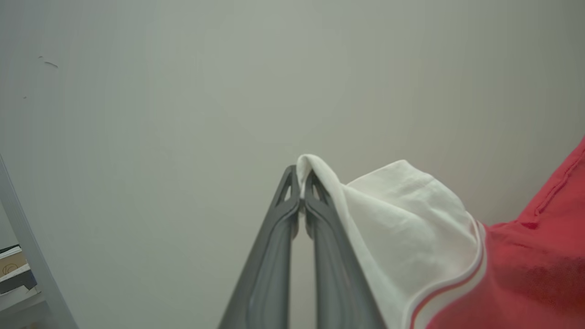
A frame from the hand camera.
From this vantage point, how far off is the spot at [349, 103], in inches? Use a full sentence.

The distance between the lens and the spot at [349, 103] is 14.8 inches.

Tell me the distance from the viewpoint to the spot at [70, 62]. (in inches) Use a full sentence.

The distance from the camera to the spot at [70, 62] is 13.9 inches.

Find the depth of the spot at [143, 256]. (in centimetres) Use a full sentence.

Looking through the camera, the spot at [143, 256] is about 38.7 centimetres away.

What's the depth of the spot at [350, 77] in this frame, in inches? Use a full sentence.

The spot at [350, 77] appears at a camera distance of 14.7 inches.

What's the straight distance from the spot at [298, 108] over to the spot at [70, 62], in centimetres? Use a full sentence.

Between the spot at [298, 108] and the spot at [70, 62], the distance is 39.2 centimetres.

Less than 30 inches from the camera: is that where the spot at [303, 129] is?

Yes.

